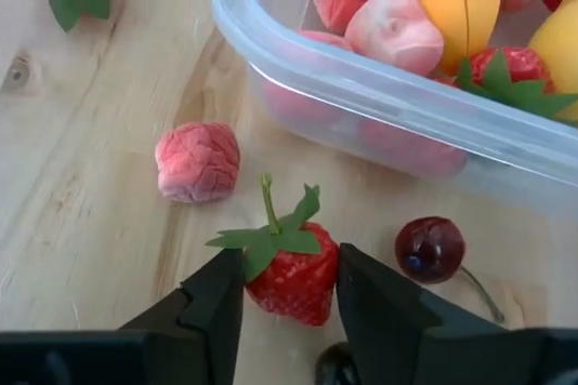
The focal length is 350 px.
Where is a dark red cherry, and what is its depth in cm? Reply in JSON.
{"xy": [430, 242], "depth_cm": 11.4}
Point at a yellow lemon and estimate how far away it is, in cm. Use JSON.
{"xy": [564, 42], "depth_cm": 12.3}
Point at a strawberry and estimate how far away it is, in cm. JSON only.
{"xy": [290, 248], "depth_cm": 10.1}
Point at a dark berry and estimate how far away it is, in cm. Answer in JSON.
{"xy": [336, 368], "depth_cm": 10.8}
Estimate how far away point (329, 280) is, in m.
0.10
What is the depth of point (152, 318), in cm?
6.2
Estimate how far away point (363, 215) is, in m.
0.13
